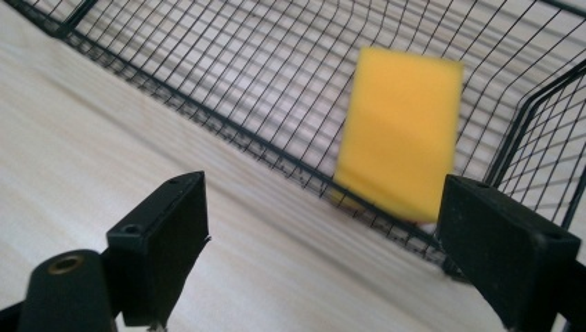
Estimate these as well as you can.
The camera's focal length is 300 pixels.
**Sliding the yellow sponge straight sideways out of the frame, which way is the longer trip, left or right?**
left

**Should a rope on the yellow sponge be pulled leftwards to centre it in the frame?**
yes

